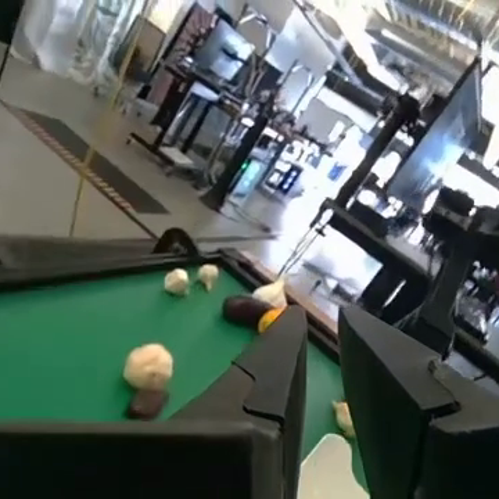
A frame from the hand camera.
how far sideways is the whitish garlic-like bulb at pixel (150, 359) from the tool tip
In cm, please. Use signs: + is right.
-13.3
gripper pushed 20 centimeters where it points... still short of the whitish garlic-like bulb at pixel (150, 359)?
Yep
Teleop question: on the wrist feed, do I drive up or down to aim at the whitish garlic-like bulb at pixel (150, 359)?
down
